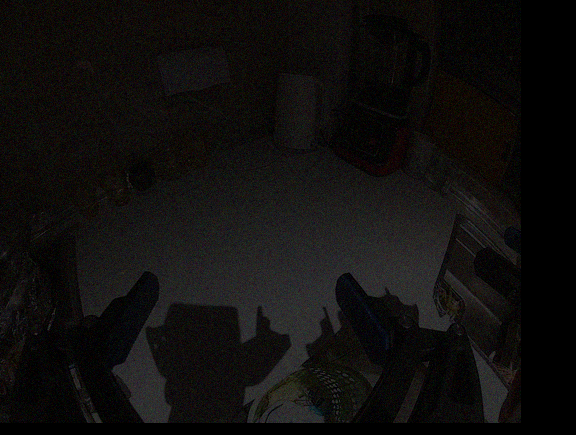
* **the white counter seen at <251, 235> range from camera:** 16 inches
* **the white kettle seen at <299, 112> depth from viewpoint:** 23 inches
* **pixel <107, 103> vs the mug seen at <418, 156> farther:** the mug seen at <418, 156>
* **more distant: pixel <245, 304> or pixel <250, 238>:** pixel <250, 238>
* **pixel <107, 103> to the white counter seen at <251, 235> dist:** 18 inches
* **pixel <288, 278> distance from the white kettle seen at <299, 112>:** 18 inches
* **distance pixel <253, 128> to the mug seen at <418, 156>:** 22 inches
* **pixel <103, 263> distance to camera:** 14 inches
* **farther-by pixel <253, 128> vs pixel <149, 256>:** 14 inches
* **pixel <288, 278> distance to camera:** 14 inches
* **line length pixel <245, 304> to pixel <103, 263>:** 12 inches
